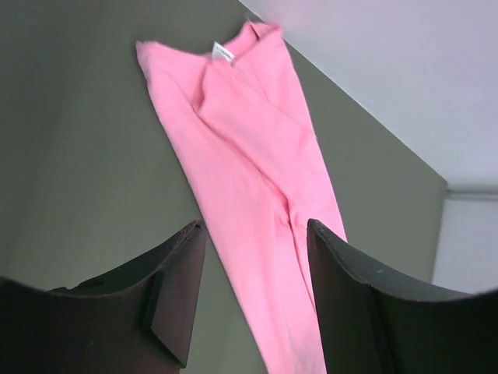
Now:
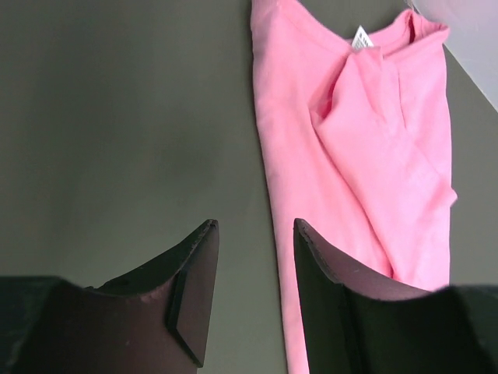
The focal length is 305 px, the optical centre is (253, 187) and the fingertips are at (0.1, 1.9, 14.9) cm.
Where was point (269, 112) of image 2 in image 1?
[164, 111]
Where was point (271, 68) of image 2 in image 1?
[159, 86]
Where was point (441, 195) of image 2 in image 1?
[306, 138]
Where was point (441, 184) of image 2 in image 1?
[303, 129]
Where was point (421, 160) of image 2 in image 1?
[285, 118]
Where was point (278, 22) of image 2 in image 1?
[154, 60]
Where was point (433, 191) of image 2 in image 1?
[299, 135]
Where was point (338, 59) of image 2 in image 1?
[201, 69]
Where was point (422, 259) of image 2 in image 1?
[305, 182]
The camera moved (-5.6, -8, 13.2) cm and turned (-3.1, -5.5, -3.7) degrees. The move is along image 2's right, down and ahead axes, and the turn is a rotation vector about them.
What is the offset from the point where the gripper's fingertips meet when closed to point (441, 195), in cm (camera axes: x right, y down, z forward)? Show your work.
Same point in image 1: (306, 138)
Lens distortion: small
Without the rotation = (306, 138) rotated by (3.1, 5.5, 3.7) degrees = (341, 124)
Shift in x = 341 − 441 = -100 px
Pixels from centre = 341 − 253 = 88 px
Depth = (focal length × move right − pixels from centre × move ahead) / shift = (305 × (-5.6) − 88 × 13.2) / (-100) = (-1708 − 1161.6) / (-100) = -2869.6 / (-100) = 28.7 cm
Right of the camera ≈ 18.0 cm
Down from the camera ≈ 0.7 cm
From the fingertips = (right, down, depth) − fingertips = (18.0, 0.7, 28.7) − (0.1, 1.9, 14.9) = (17.9, -1.2, 13.8) cm
Between the fingers? no
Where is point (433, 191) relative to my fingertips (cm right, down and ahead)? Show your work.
Same point in image 1: (299, 135)
Lens distortion: small
Without the rotation = (299, 135) rotated by (3.1, 5.5, 3.7) degrees = (334, 121)
Shift in x = 334 − 433 = -99 px
Pixels from centre = 334 − 253 = 81 px
Depth = (focal length × move right − pixels from centre × move ahead) / shift = (305 × (-5.6) − 81 × 13.2) / (-99) = (-1708 − 1069.2) / (-99) = -2777.2 / (-99) = 28.1 cm
Right of the camera ≈ 16.8 cm
Down from the camera ≈ 0.4 cm
From the fingertips = (right, down, depth) − fingertips = (16.8, 0.4, 28.1) − (0.1, 1.9, 14.9) = (16.7, -1.5, 13.2) cm
Between the fingers? no
